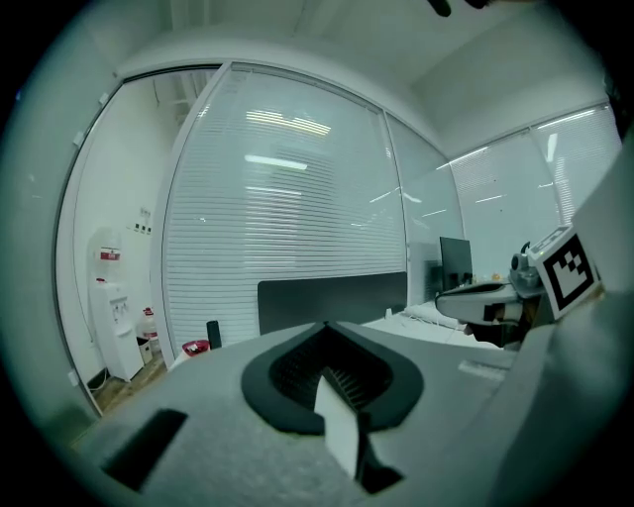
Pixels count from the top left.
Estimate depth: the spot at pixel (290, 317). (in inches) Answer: around 21.0 inches
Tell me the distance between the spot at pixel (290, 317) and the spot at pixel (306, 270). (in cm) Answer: around 19.6 centimetres
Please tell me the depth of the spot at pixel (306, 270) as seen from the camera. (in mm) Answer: around 610 millimetres
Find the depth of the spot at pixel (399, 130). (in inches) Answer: around 39.6 inches
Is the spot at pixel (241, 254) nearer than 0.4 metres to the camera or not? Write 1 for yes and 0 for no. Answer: 0
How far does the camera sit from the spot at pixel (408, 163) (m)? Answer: around 0.982 metres
